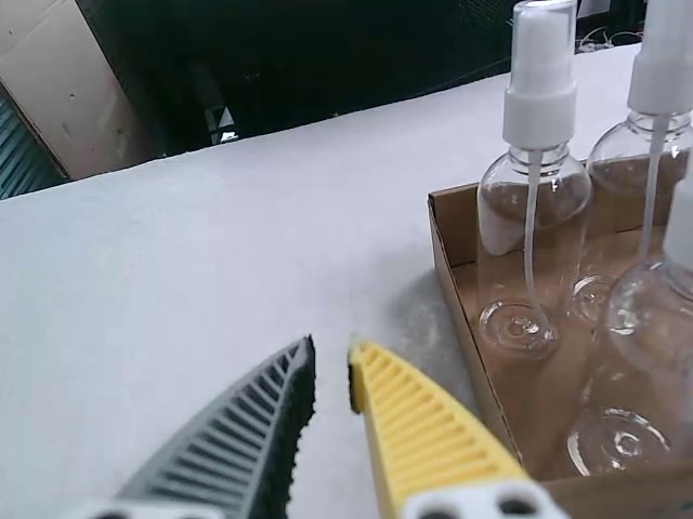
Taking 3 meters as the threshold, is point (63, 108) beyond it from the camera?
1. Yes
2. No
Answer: 2
